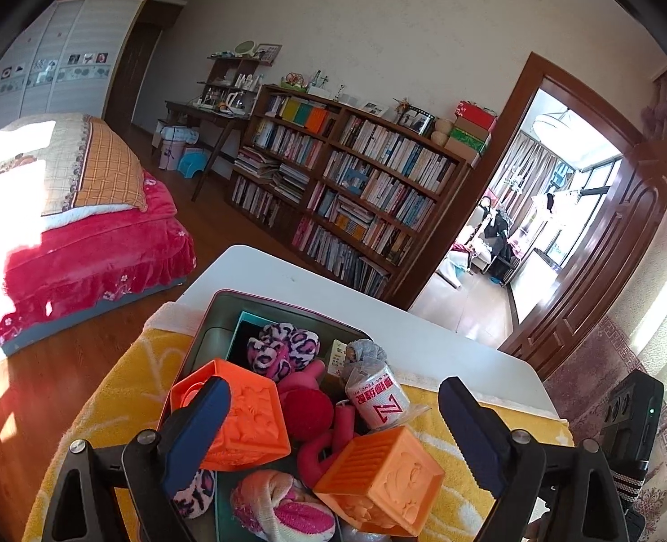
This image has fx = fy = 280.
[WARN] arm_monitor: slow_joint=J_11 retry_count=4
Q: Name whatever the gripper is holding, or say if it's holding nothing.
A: Nothing appears to be held
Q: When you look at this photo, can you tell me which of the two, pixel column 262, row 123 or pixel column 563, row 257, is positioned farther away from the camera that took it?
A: pixel column 563, row 257
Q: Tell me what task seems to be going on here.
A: Picking or sorting items in a bin
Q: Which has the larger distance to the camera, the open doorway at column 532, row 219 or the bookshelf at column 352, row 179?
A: open doorway
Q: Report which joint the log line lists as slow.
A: The slow joint is J_11.
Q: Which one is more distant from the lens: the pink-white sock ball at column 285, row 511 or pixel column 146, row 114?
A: pixel column 146, row 114
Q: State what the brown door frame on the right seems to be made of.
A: Wood
